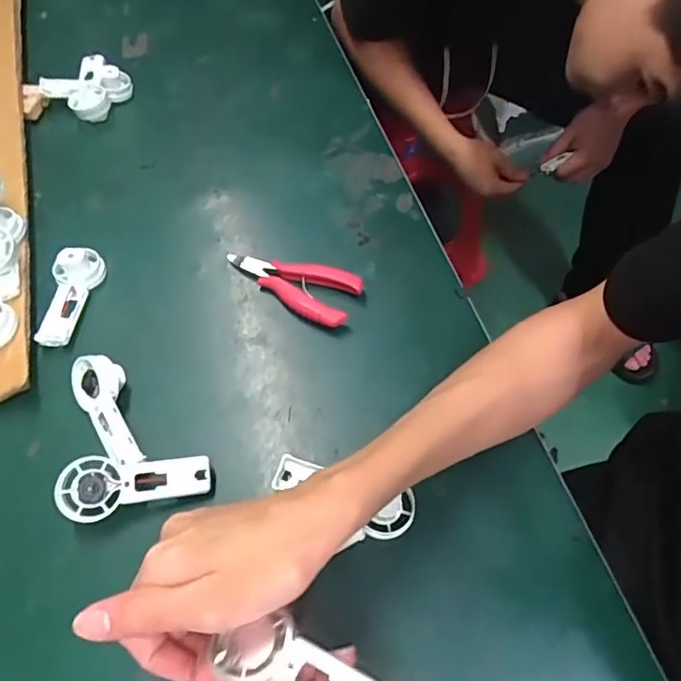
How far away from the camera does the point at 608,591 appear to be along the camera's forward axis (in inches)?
12.97

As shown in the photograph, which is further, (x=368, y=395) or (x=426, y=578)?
(x=368, y=395)

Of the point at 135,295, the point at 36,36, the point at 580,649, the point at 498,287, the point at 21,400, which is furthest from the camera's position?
the point at 498,287

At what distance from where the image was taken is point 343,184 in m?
0.52

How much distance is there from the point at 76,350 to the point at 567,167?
0.70m

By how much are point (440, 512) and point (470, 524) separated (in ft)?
0.07

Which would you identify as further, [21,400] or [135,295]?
[135,295]

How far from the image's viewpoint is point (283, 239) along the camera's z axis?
48.6 cm

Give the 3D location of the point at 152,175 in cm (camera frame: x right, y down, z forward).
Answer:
(-19.0, -16.8, 54.6)

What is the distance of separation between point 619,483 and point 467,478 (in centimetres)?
22.4

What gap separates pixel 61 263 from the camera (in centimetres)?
45.4

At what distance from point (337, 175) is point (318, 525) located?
36.1cm

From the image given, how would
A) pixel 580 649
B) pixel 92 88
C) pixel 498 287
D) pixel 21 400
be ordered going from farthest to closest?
pixel 498 287 → pixel 92 88 → pixel 21 400 → pixel 580 649

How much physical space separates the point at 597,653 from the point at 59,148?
63.9 cm

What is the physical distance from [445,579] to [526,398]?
0.13m

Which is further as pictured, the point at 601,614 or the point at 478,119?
the point at 478,119

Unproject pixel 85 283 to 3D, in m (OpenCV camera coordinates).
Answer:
(-0.216, -0.048, 0.462)

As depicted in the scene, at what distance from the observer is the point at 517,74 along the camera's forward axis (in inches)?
35.61

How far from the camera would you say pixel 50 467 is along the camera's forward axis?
38.8cm

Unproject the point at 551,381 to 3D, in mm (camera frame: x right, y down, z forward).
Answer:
(139, 27, 350)

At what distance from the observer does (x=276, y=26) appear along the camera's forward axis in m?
0.66

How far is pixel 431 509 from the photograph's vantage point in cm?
35.3

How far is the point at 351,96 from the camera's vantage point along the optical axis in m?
0.58
